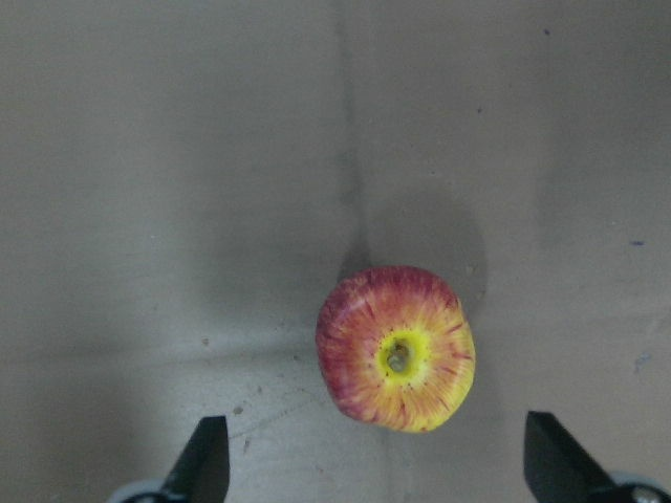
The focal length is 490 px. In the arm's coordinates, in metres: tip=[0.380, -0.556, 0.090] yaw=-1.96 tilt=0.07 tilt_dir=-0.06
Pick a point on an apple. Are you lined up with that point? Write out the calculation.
Apple: pixel (394, 340)
Going straight down, the gripper lands at: (371, 402)
Offset right in the image ~ 0.010 m
Offset up in the image ~ 0.023 m
Image right, in the arm's axes = (cos(yaw), sin(yaw)) = (cos(-1.96), sin(-1.96)) = (-0.379, -0.925)
Image up, in the arm's axes = (-sin(yaw), cos(yaw)) = (0.925, -0.379)
Move = offset right * image right + offset up * image up = 0.010 * (-0.379, -0.925) + 0.023 * (0.925, -0.379) = (0.017, -0.018) m
Goal = tip + move = (0.380, -0.556) + (0.017, -0.018) = (0.397, -0.574) m
Distance to move = sqrt(0.017**2 + (-0.018)**2) = 0.025 m
Lined up (within 0.02 m)? 0.025 >= 0.02, so no
